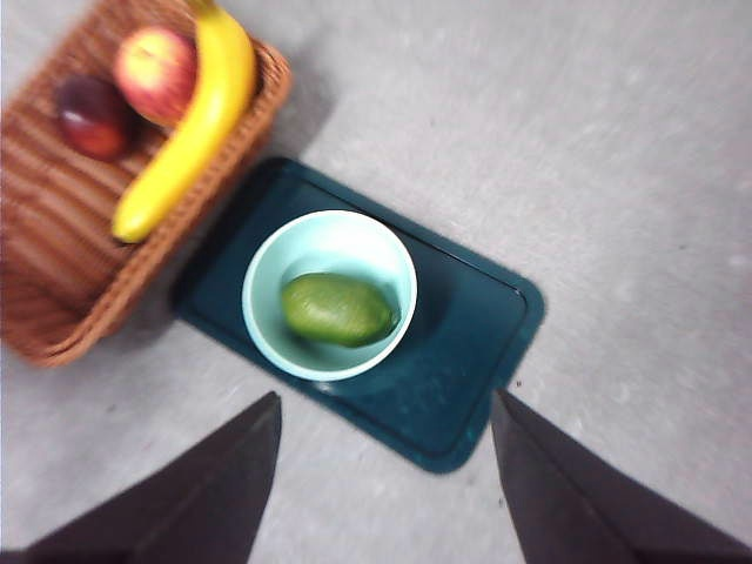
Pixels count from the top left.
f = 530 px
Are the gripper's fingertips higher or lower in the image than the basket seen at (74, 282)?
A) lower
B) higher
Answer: A)
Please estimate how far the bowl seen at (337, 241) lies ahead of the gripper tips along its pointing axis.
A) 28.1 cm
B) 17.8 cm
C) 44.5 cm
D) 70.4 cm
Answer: A)
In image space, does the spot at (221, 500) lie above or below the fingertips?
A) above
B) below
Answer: B)
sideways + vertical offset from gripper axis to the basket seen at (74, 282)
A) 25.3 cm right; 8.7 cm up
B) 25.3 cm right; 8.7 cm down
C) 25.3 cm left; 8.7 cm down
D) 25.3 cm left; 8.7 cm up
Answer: C)
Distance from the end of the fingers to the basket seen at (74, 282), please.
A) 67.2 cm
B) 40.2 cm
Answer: B)
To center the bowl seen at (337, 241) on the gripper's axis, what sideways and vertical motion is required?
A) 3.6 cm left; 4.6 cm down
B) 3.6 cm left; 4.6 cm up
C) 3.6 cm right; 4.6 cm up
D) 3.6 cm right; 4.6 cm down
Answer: A)
